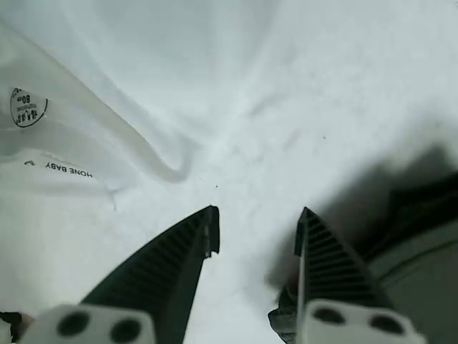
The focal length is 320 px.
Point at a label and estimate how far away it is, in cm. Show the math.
Location: (27, 107)
Edges: (10, 104), (42, 116)
Span in pixels = √((42 - 10)² + (116 - 104)²) = 34 px
Real span ≈ 1.8 cm
Depth = focal length · real span / span in pixels = 320 · 1.8 / 34 = 16.9 cm
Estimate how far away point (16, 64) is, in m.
0.17
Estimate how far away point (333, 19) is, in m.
0.16
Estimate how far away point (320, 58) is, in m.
0.17
